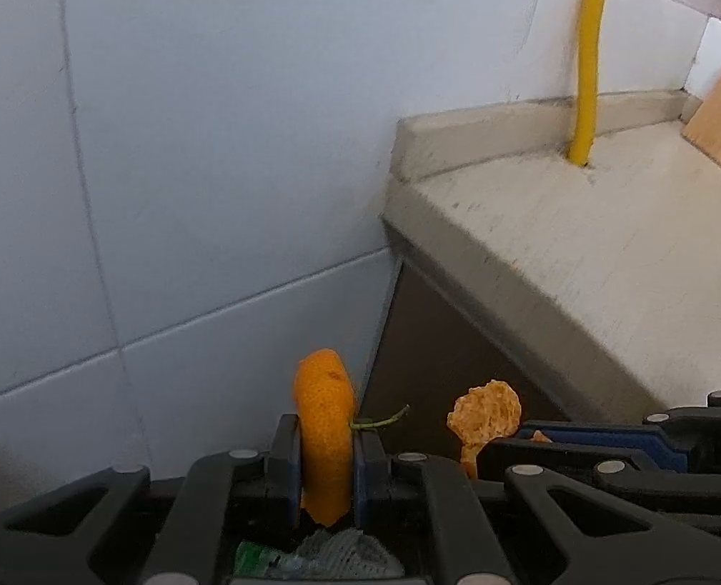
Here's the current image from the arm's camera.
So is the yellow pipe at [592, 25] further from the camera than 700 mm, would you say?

no

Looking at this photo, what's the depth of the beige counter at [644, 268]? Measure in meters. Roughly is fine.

approximately 0.34 m

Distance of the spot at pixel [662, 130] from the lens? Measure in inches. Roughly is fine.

approximately 23 in

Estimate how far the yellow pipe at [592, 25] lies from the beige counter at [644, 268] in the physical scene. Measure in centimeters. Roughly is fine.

approximately 21 cm

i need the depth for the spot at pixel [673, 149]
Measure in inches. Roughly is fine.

approximately 21 in

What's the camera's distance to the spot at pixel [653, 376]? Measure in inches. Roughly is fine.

approximately 10 in

